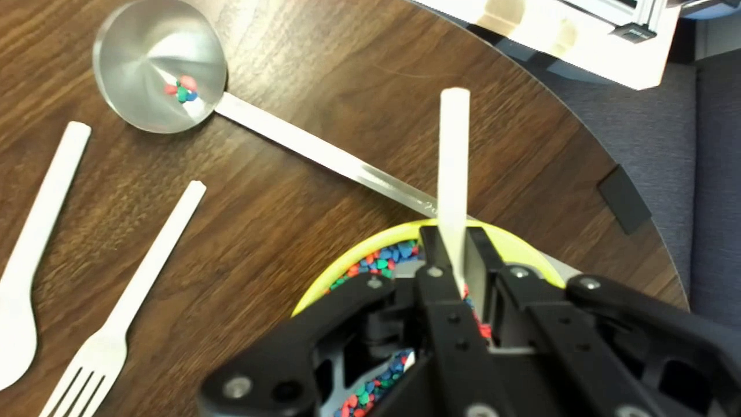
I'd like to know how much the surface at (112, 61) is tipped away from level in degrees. approx. 63 degrees
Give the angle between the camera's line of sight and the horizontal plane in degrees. approx. 76 degrees
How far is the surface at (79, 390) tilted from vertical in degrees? approx. 80 degrees
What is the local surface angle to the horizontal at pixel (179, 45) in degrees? approx. 43 degrees
